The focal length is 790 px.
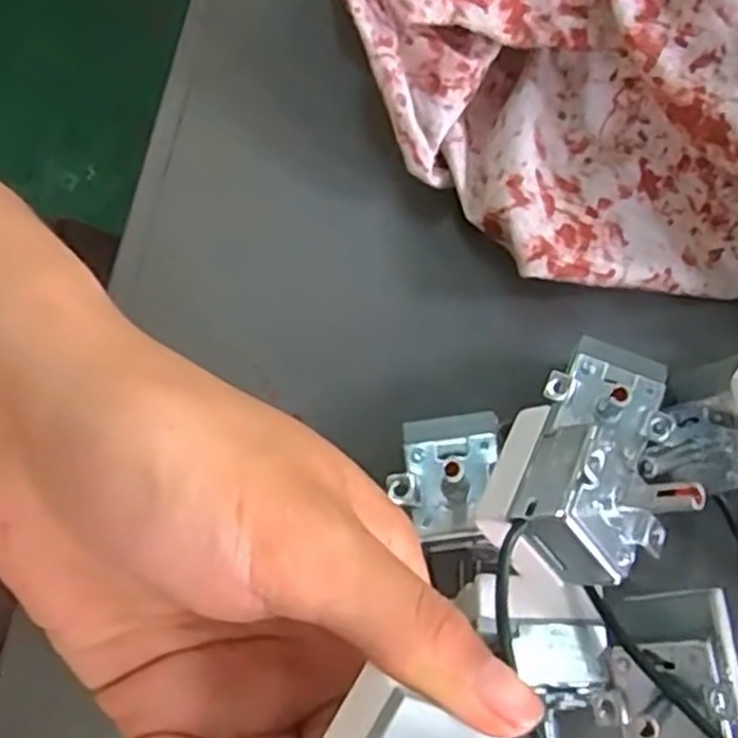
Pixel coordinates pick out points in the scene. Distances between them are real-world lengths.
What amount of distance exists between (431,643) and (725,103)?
165 mm

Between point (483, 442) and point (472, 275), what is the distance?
72 mm

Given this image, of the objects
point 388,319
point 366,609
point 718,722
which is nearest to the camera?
point 366,609

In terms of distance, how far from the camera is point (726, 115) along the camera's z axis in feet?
0.688

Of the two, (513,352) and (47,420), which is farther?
(513,352)

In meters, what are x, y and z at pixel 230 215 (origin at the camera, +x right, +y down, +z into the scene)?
(-0.049, -0.056, 0.295)

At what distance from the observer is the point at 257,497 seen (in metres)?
0.151

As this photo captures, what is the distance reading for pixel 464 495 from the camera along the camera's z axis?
0.209 meters

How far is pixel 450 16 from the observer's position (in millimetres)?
236

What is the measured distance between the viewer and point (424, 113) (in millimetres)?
251

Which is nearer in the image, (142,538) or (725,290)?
(142,538)

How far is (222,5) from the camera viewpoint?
0.303 metres

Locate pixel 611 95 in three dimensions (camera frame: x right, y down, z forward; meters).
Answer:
(0.081, -0.092, 0.253)

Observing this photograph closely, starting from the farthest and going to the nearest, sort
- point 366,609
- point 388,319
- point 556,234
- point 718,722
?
point 388,319 → point 556,234 → point 718,722 → point 366,609

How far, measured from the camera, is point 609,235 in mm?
244

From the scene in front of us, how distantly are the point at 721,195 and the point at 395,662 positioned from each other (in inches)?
6.79

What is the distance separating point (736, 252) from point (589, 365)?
72 millimetres

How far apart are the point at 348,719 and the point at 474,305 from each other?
0.146 meters

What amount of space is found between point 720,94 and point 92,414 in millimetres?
181

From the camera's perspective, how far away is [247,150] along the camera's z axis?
29.5 centimetres

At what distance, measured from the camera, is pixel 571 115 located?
0.261 m

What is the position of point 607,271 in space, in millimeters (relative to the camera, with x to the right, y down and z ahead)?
(74, -30, 238)

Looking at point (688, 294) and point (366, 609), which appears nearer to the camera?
point (366, 609)
